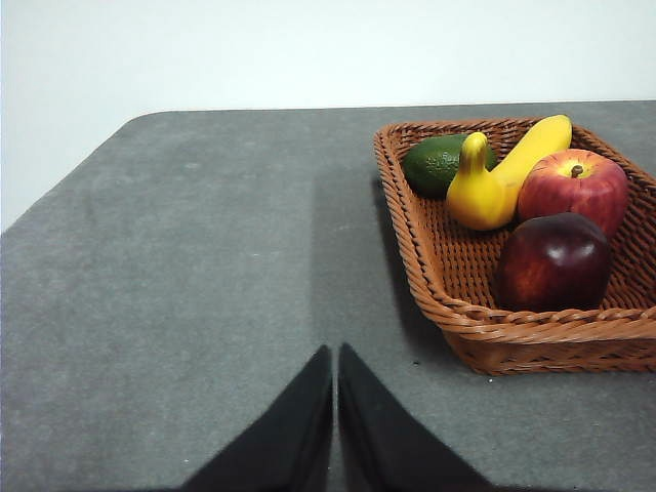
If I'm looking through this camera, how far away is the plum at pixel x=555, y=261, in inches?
About 10.1 in.
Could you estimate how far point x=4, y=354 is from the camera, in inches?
About 11.3 in.
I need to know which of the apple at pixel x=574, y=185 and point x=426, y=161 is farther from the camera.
Point x=426, y=161.
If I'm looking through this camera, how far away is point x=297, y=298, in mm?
About 329 mm.
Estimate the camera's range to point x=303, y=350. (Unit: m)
About 0.286 m.
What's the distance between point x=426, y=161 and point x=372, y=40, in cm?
About 35.1 cm.
